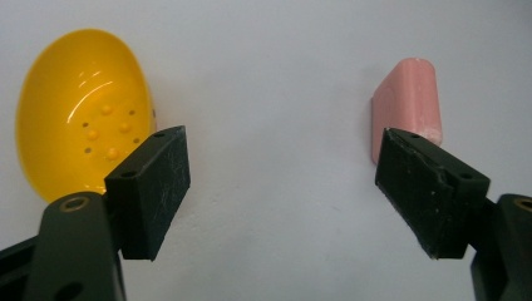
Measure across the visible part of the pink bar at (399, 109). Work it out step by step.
Actual size ≈ 5.5 cm
Opposite edges: (371, 112), (438, 106)
Size in the image = √((438 − 371)² + (112 − 106)²) = 67 px
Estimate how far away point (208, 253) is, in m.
0.185
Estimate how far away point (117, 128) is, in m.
0.190
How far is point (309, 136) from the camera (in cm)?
23.2
